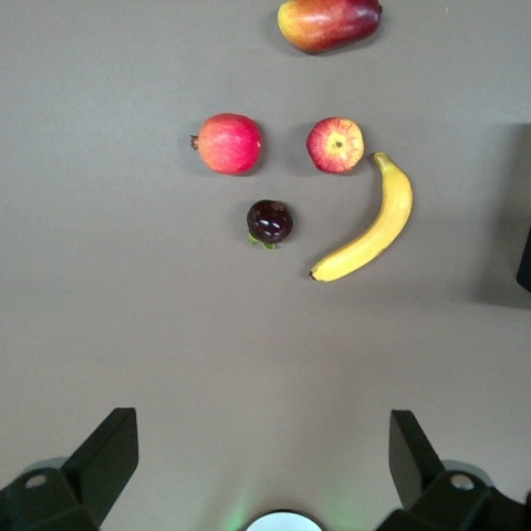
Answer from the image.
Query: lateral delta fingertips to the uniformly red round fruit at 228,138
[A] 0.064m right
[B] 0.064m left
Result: B
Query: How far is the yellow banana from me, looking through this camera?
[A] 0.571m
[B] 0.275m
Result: A
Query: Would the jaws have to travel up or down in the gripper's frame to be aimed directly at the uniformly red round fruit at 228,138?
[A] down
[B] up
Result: B
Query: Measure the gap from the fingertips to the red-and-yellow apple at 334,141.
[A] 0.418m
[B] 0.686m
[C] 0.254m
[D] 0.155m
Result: A
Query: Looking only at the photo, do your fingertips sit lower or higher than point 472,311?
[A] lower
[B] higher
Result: A
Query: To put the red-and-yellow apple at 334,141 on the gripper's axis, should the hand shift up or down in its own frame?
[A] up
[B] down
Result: A
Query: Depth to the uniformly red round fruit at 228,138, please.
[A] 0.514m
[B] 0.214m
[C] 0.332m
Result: A
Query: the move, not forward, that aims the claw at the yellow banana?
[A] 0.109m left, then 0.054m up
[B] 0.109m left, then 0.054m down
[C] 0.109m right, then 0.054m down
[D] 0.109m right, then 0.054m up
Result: D
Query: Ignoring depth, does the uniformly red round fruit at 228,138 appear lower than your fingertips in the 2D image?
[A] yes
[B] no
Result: B
